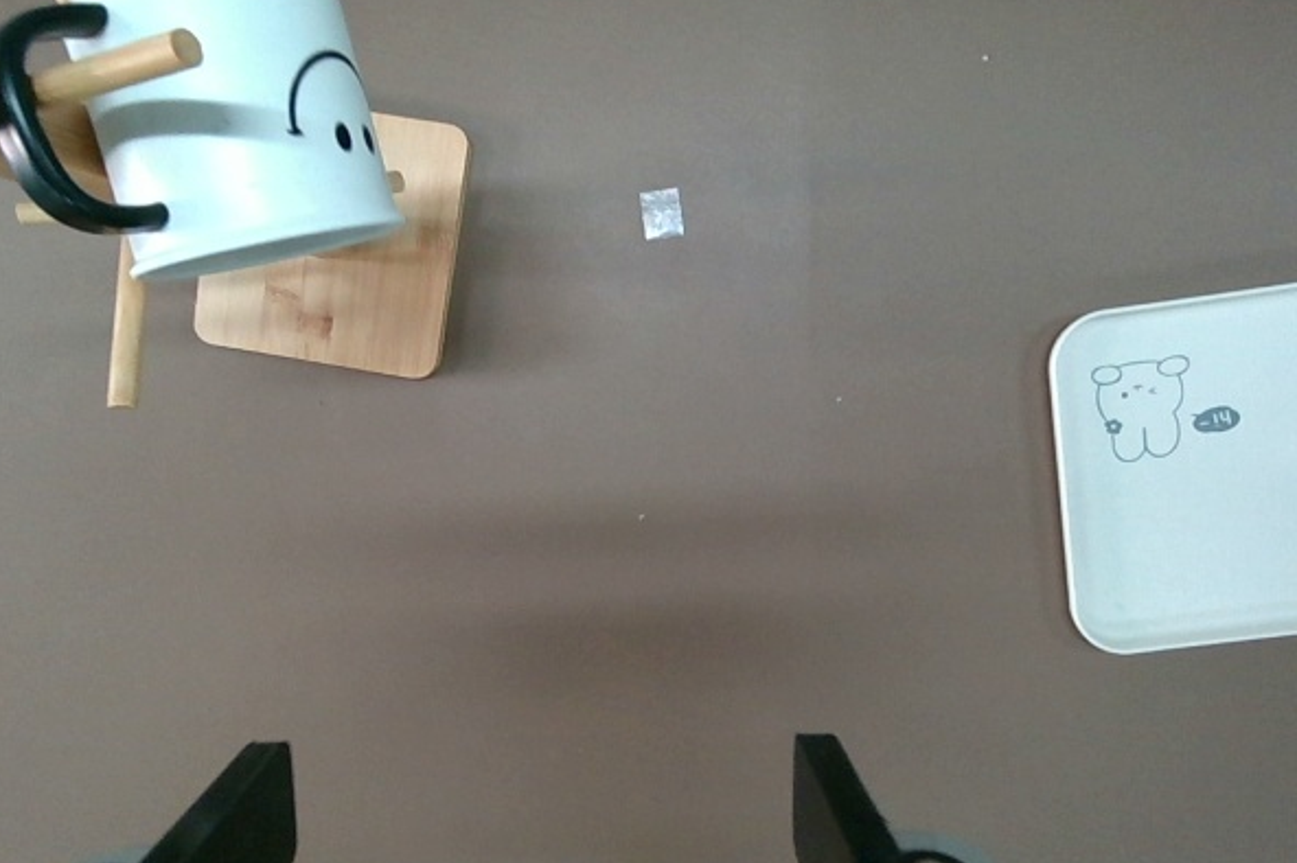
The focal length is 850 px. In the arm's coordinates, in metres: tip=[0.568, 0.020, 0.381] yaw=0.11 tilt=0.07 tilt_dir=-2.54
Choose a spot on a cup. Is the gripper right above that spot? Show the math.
Cup: pixel (242, 158)
Spot straight below the gripper: (627, 459)
Error right in the picture ≈ -0.099 m
Error up in the picture ≈ 0.134 m
Picture right, in the arm's axes = (cos(yaw), sin(yaw)) = (cos(0.11), sin(0.11)) = (0.994, 0.110)
Picture up, in the arm's axes = (-sin(yaw), cos(yaw)) = (-0.110, 0.994)
Move = error right × picture right + error up × picture up = -0.099 × (0.994, 0.110) + 0.134 × (-0.110, 0.994) = (-0.113, 0.122) m
New position = tip + move = (0.568, 0.020) + (-0.113, 0.122) = (0.455, 0.142) m
Length of the move = √((-0.113)² + 0.122²) = 0.166 m
Lined up (within 0.02 m)? 0.166 ≥ 0.02, so no
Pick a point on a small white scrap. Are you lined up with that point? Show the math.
Small white scrap: pixel (662, 209)
Spot straight below the gripper: (627, 459)
Error right in the picture ≈ 0.024 m
Error up in the picture ≈ 0.157 m
Picture right, in the arm's axes = (cos(yaw), sin(yaw)) = (cos(0.11), sin(0.11)) = (0.994, 0.110)
Picture up, in the arm's axes = (-sin(yaw), cos(yaw)) = (-0.110, 0.994)
Move = error right × picture right + error up × picture up = 0.024 × (0.994, 0.110) + 0.157 × (-0.110, 0.994) = (0.007, 0.159) m
New position = tip + move = (0.568, 0.020) + (0.007, 0.159) = (0.575, 0.179) m
Length of the move = √(0.007² + 0.159²) = 0.159 m
Lined up (within 0.02 m)? 0.159 ≥ 0.02, so no
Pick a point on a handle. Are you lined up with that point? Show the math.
Handle: pixel (9, 97)
Spot straight below the gripper: (627, 459)
Error right in the picture ≈ -0.143 m
Error up in the picture ≈ 0.145 m
Picture right, in the arm's axes = (cos(yaw), sin(yaw)) = (cos(0.11), sin(0.11)) = (0.994, 0.110)
Picture up, in the arm's axes = (-sin(yaw), cos(yaw)) = (-0.110, 0.994)
Move = error right × picture right + error up × picture up = -0.143 × (0.994, 0.110) + 0.145 × (-0.110, 0.994) = (-0.158, 0.128) m
New position = tip + move = (0.568, 0.020) + (-0.158, 0.128) = (0.410, 0.148) m
Length of the move = √((-0.158)² + 0.128²) = 0.203 m
Lined up (within 0.02 m)? 0.203 ≥ 0.02, so no
